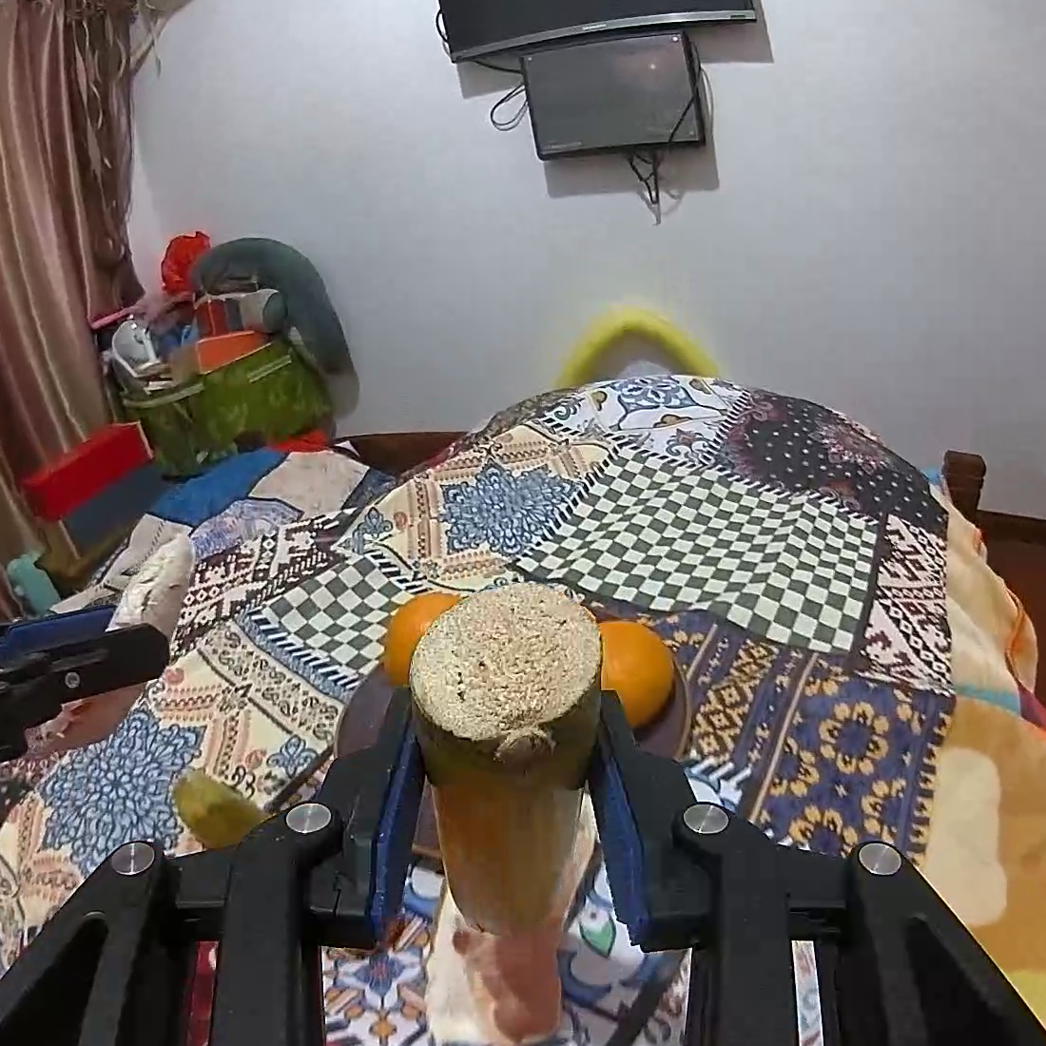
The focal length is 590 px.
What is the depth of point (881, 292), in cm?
103.5
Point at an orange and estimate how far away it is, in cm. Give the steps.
Pixel: (635, 658)
Endpoints: (635, 622), (639, 726)
Size in the image = √((639 - 635)² + (726 - 622)²) = 104 px
Physical size ≈ 5.3 cm
Distance from the camera = focal length × physical size / size in the image = 590 × 5.3 / 104 = 30.1 cm
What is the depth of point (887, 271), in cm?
100.1
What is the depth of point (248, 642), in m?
0.402
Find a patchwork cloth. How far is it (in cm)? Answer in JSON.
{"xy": [846, 641], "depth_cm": 33.7}
